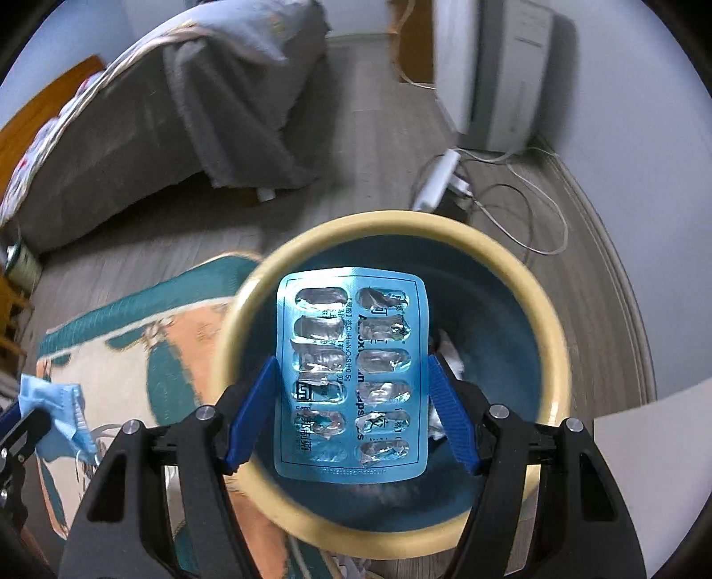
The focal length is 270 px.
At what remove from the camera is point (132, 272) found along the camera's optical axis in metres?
0.607

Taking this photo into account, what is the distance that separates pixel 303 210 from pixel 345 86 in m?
0.892

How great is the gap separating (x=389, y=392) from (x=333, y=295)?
4.8cm

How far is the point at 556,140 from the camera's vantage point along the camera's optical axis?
52.8 cm

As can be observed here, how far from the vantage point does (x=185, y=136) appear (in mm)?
434

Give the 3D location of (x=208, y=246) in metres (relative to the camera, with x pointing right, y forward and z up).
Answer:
(-0.354, 0.601, 0.110)

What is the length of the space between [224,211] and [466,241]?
64.9 centimetres

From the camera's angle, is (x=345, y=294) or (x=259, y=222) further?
(x=259, y=222)

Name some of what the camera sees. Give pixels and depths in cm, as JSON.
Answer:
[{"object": "emptied blue blister pack", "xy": [351, 374], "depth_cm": 10.9}, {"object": "yellow-rimmed trash bin", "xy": [552, 338], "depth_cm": 15.6}]

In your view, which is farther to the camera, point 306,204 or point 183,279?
point 306,204

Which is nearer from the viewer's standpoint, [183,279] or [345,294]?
[345,294]

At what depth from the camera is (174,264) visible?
0.592 meters

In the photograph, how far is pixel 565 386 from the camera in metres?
0.137

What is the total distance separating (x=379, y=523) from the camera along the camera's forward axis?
0.444 ft

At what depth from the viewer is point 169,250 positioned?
620mm

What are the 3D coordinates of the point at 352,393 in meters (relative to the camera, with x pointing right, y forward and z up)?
(0.000, 0.107, -0.041)

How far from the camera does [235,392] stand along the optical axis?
0.280 feet

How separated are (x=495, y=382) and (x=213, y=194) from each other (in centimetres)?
81.9
